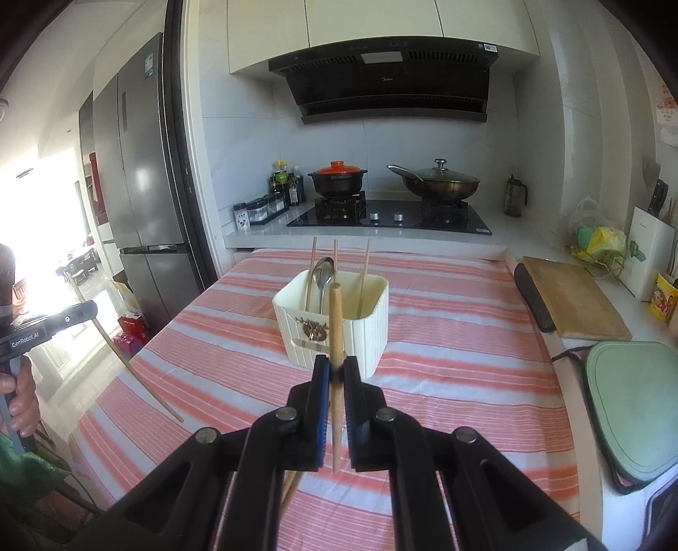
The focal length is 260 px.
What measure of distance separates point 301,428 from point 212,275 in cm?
107.3

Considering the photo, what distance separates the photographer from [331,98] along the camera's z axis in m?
0.95

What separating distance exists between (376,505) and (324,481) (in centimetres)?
7.2

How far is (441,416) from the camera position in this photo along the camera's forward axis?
12.67 inches

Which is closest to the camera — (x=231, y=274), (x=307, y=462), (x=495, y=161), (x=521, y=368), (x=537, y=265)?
(x=307, y=462)

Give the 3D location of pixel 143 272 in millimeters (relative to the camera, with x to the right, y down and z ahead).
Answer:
(-1131, -121, 1241)

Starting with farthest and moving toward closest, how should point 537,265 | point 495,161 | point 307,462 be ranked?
point 495,161
point 537,265
point 307,462

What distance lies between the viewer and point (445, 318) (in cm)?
49.9

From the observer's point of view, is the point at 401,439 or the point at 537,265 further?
the point at 537,265

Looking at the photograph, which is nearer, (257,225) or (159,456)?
(159,456)

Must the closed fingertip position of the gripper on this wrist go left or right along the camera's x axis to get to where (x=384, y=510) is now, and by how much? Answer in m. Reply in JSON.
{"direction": "right", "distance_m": 0.057}

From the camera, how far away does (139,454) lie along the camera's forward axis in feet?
0.88

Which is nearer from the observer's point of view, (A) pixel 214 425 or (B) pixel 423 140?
(A) pixel 214 425

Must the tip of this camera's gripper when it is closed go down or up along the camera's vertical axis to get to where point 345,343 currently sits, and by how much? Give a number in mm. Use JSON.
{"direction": "down", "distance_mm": 35}

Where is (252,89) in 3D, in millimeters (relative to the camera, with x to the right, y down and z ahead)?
(-401, -995, 934)

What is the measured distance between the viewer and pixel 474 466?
4.6 centimetres

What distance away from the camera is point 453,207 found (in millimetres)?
881

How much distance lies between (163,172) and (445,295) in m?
1.12

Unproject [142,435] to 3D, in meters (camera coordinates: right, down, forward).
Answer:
(-0.325, 0.241, 0.300)

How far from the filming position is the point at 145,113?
2.283 ft

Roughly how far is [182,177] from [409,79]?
3.266ft

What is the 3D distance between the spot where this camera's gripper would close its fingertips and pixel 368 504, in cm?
23.7

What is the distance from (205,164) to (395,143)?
87.9cm

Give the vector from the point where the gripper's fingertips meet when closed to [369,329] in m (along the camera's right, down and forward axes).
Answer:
(0.047, 0.014, 0.225)

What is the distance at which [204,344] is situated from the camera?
19.81 inches

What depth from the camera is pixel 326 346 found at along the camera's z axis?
15.03 inches

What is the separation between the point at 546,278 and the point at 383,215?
672mm
